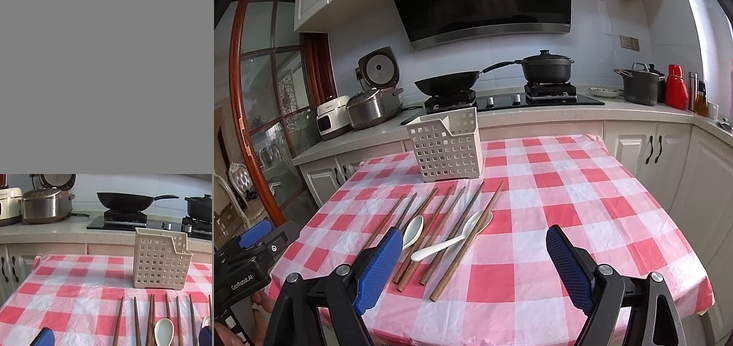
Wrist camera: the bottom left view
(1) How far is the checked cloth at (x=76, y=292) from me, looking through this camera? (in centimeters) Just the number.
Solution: 43.0
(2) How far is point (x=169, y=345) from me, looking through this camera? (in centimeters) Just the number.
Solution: 24.7
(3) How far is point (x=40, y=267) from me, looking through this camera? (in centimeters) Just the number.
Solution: 57.2
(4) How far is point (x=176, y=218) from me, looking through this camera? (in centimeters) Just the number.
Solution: 115.7
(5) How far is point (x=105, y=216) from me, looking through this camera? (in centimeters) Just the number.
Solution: 84.3
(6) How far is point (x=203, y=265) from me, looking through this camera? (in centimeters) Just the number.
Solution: 64.4
